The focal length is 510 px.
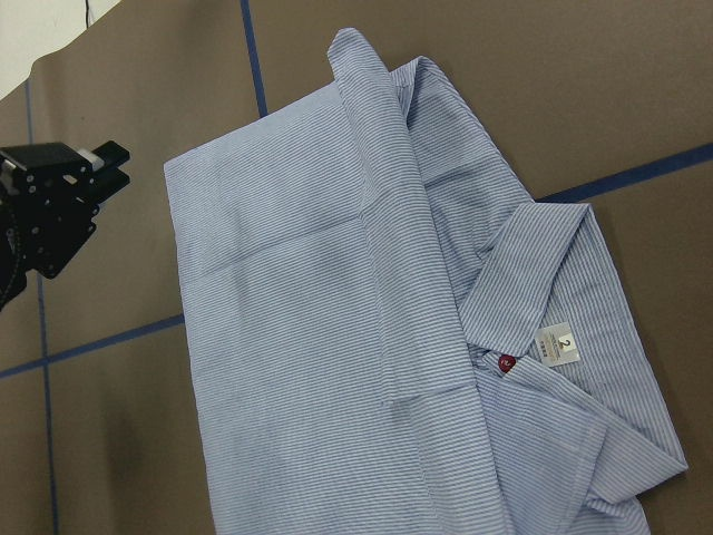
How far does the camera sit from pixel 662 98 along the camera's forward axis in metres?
0.321

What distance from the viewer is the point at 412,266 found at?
0.391 metres

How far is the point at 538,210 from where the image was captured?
344 millimetres

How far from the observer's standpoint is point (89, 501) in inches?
22.74

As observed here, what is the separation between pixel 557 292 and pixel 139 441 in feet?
1.467

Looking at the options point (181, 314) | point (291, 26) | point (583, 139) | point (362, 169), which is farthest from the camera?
point (181, 314)

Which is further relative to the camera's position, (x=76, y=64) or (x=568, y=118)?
(x=76, y=64)

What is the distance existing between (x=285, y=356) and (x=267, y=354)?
21 mm

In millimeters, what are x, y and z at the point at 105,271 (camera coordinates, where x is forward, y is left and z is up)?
(596, 293, -6)

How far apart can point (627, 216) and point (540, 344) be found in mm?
99

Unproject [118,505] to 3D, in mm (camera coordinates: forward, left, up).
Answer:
(552, 257, -257)

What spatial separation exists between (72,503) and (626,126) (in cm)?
67.3

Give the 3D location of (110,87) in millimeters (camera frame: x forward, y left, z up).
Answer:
(622, 299, 216)

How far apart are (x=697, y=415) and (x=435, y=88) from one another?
28.1 centimetres

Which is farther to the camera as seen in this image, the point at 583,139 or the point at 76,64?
the point at 76,64

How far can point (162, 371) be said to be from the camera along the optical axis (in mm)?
533

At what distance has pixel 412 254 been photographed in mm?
392

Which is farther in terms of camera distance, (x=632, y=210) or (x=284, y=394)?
(x=284, y=394)

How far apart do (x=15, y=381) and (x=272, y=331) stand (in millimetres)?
443

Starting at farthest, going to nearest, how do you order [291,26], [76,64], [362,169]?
1. [76,64]
2. [291,26]
3. [362,169]

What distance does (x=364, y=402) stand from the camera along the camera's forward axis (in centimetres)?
40.2

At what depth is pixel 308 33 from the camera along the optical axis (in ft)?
1.547

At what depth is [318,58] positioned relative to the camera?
0.464 m
